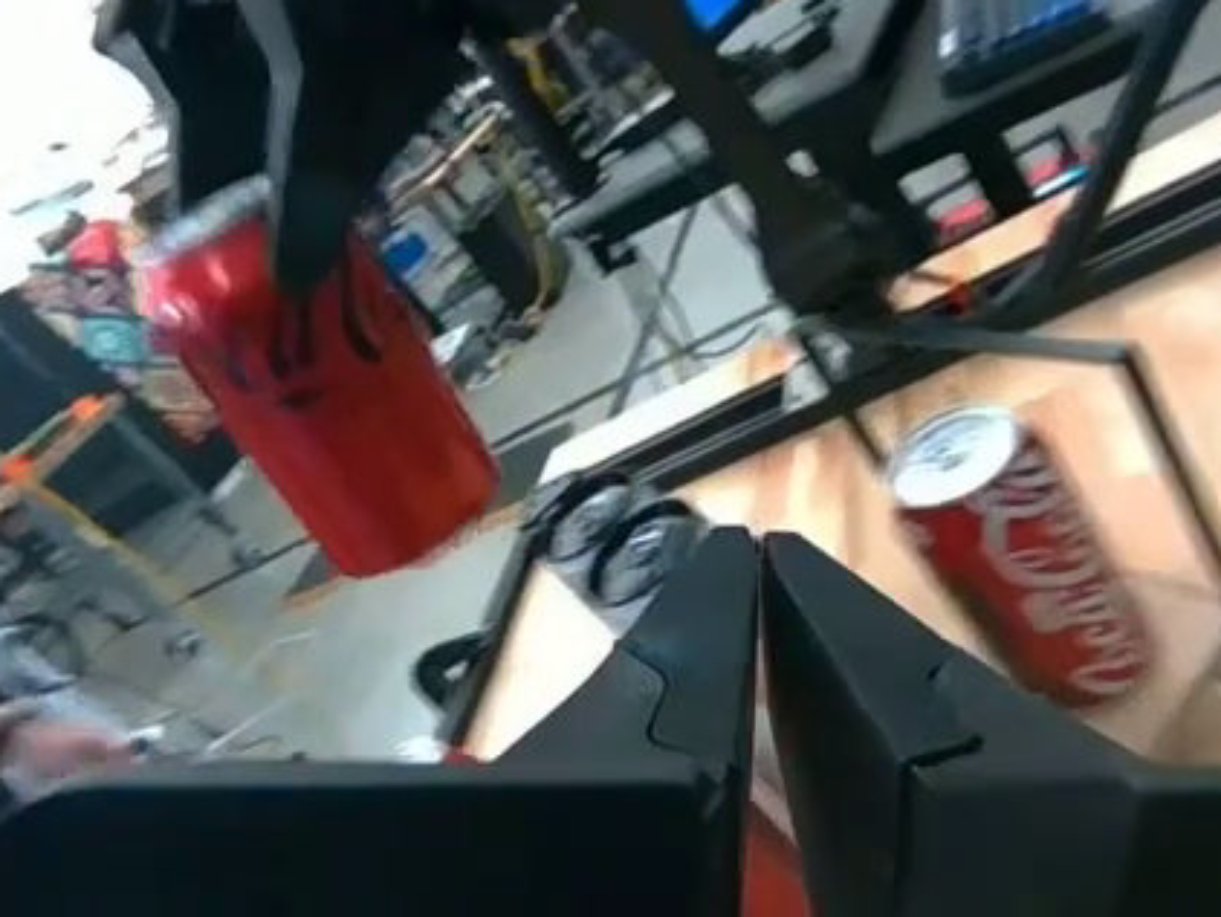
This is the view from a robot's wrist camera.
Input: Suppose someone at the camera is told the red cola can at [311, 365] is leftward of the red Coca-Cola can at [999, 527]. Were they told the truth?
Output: Yes.
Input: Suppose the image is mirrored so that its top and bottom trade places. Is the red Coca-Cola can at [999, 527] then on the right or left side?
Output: Right.
